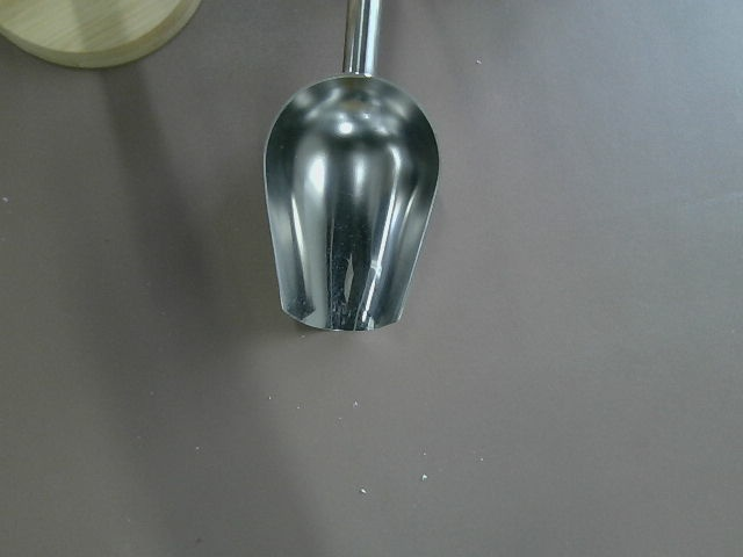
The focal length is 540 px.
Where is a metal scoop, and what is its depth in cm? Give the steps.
Position in the image: (352, 153)
Edge pixels: (265, 164), (438, 164)
Apparent size = 438 - 265 = 173 px
Real size ≈ 9.5 cm
Distance from the camera = focal length × real size / apparent size = 540 × 9.5 / 173 = 29.7 cm
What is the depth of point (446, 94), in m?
0.34
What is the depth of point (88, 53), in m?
0.32
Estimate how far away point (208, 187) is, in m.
0.33
